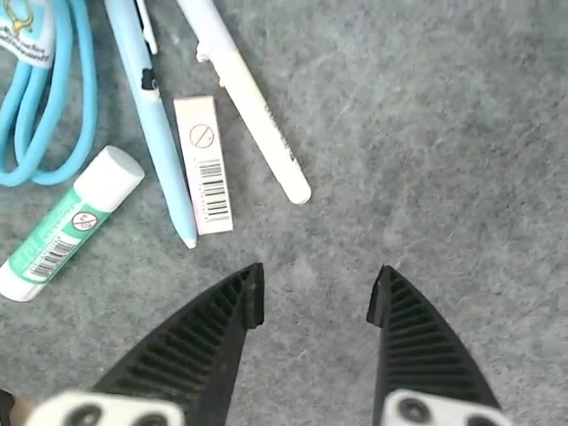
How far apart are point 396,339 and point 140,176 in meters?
0.13

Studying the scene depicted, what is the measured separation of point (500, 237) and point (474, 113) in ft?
0.22

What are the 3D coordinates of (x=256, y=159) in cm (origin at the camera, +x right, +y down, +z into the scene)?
(-1.7, -2.6, 18.9)

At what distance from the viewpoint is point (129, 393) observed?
0.08 meters

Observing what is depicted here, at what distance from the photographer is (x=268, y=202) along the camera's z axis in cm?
19.5

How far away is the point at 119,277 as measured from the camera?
0.657ft

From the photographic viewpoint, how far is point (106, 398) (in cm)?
7.3

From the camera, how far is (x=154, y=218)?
0.630 feet

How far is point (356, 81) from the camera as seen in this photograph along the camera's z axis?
182 millimetres

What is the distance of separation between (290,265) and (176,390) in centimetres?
12.7

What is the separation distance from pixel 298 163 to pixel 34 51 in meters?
0.12

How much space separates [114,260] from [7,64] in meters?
0.10

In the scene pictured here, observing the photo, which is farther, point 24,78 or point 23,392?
point 23,392

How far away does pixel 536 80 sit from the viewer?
19.0 cm

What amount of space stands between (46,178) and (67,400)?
0.410ft

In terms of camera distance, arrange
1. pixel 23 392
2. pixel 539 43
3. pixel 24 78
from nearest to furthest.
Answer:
pixel 24 78
pixel 539 43
pixel 23 392

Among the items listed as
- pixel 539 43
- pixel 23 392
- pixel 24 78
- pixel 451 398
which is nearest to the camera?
pixel 451 398

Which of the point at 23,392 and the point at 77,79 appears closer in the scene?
the point at 77,79

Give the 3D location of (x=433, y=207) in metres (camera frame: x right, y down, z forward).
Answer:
(0.072, -0.003, 0.203)

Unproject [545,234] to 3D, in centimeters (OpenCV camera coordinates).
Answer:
(13.5, 1.1, 21.4)

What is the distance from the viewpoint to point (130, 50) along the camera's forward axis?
0.528 feet

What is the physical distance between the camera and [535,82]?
0.19 meters
